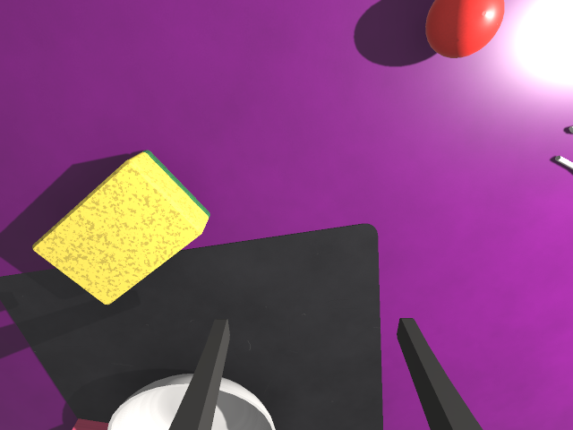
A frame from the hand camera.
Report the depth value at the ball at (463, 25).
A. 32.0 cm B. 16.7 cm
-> B
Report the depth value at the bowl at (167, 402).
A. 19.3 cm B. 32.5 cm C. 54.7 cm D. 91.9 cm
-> B
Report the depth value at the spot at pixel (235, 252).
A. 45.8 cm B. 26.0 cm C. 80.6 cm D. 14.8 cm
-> B
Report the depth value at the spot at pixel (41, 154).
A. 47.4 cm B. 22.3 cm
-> B
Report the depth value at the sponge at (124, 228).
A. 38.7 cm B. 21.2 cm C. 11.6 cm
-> B
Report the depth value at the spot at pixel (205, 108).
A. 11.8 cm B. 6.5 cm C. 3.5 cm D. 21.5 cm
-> D
